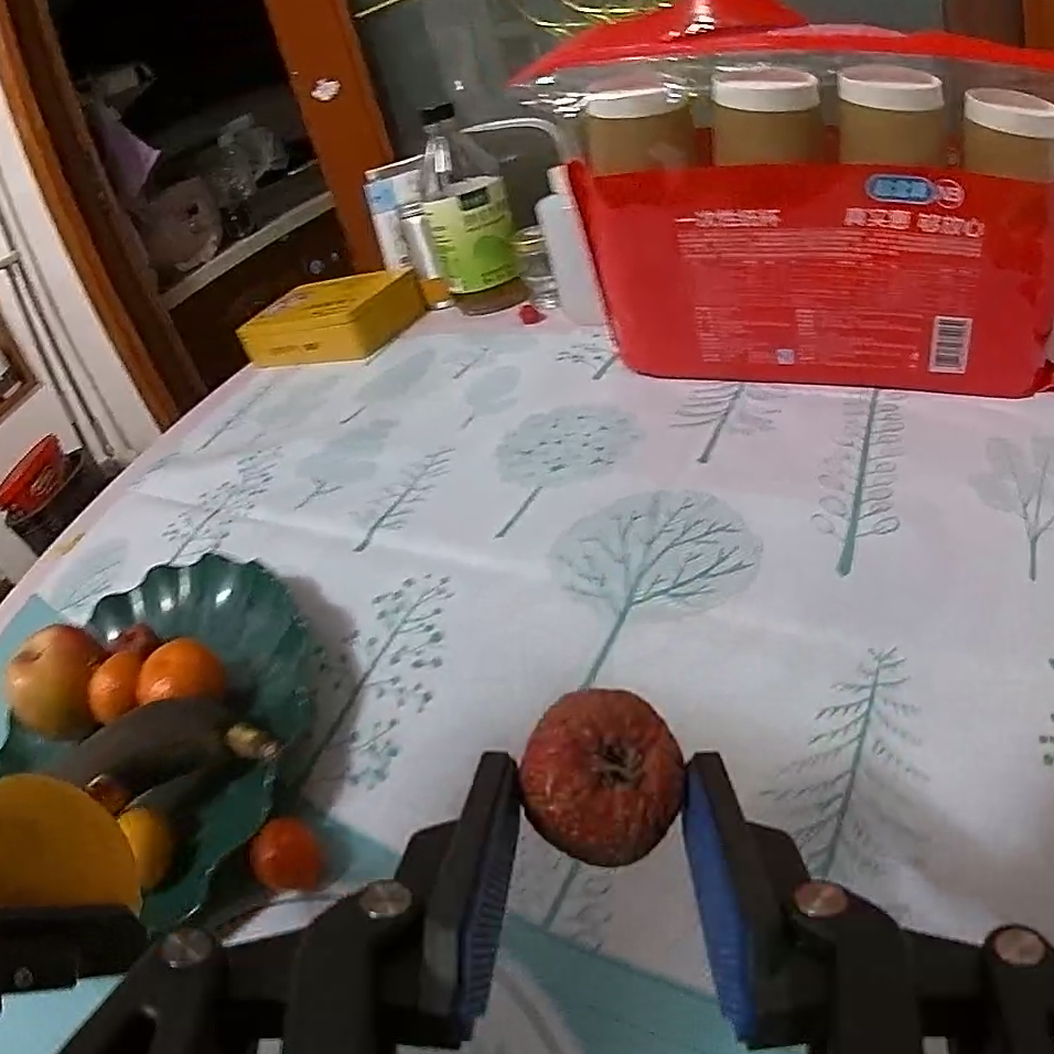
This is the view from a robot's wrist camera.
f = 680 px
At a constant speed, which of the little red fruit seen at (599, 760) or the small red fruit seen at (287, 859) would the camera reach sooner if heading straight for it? The little red fruit.
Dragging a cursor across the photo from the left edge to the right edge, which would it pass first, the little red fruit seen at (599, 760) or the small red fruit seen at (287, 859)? The small red fruit.
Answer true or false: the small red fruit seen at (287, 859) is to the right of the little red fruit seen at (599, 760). False.
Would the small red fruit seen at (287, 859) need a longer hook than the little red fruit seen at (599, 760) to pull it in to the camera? Yes.
